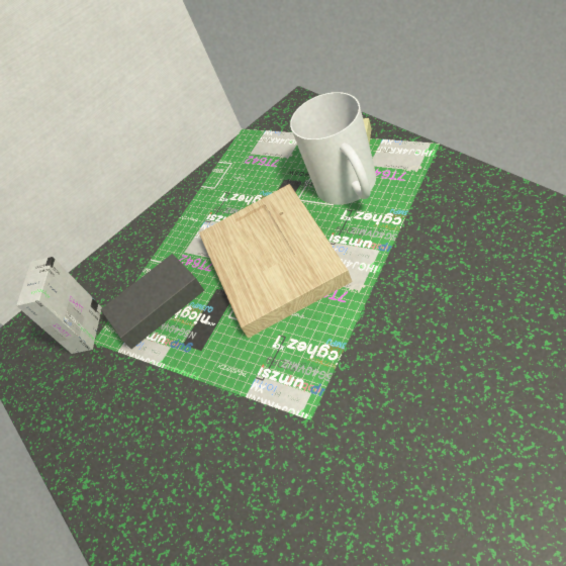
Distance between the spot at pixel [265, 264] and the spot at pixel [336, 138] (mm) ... 151
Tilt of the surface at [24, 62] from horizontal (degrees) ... 90
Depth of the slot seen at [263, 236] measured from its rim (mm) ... 4
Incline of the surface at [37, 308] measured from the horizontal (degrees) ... 90
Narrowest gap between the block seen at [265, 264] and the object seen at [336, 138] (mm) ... 23
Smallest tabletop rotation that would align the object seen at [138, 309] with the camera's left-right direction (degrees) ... 37
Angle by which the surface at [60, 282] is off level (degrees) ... 90
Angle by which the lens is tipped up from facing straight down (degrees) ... 42
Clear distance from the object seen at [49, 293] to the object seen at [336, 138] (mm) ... 289
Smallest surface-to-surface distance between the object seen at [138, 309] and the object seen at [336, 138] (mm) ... 174
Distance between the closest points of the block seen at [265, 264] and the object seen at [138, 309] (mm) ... 23
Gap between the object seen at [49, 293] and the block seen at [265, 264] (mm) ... 145
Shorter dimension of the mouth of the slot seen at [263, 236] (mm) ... 40
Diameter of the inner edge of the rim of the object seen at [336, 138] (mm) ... 74
